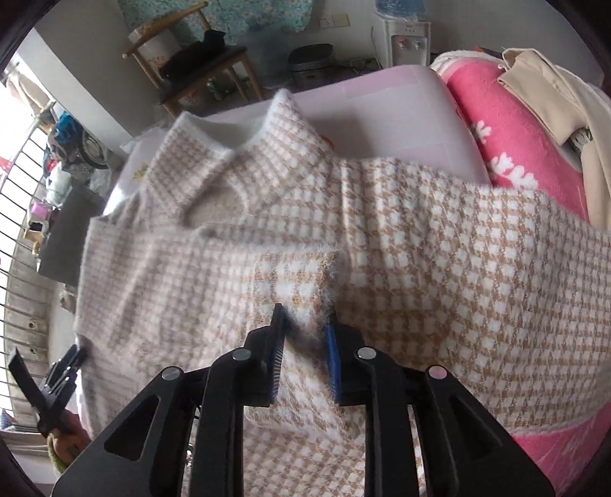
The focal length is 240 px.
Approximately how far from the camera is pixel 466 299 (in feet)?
0.388

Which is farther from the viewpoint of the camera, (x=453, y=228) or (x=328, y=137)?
(x=328, y=137)

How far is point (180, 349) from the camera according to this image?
0.168 meters

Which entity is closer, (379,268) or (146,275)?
(379,268)

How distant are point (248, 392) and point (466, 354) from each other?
0.124 m

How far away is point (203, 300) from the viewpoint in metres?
0.181

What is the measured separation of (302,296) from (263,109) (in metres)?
0.297

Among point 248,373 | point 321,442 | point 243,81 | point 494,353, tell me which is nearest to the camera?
point 248,373

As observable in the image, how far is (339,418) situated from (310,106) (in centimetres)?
32.9

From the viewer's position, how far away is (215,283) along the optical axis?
186 millimetres

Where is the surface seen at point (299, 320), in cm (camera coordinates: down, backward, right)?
(3.3, -11.1, -0.2)

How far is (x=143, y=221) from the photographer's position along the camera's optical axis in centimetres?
24.2

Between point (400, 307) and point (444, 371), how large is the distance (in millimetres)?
77

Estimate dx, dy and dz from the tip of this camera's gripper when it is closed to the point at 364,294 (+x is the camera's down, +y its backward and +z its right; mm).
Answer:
(-9, -18, 38)

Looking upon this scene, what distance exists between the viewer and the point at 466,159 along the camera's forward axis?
16.3cm

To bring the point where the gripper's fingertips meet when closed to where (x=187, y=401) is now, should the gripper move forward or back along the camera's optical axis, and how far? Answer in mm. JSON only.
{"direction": "back", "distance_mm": 71}

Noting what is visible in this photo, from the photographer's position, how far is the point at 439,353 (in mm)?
118

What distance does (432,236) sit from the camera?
139 millimetres

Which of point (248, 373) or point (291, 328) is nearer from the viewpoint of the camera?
point (248, 373)

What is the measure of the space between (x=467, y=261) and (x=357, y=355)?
0.104m

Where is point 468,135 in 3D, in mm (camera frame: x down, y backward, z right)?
(-115, -167, 161)

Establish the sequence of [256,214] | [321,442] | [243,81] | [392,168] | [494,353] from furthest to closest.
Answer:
1. [243,81]
2. [256,214]
3. [392,168]
4. [321,442]
5. [494,353]

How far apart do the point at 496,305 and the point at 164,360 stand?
0.259m

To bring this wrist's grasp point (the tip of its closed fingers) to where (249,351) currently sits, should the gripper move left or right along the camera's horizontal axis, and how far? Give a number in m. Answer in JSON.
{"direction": "left", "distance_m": 0.020}

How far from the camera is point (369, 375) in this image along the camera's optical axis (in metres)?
0.068

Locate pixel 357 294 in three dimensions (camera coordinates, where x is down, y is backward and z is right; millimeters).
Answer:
(27, -149, 35)

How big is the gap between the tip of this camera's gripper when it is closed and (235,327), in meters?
0.061
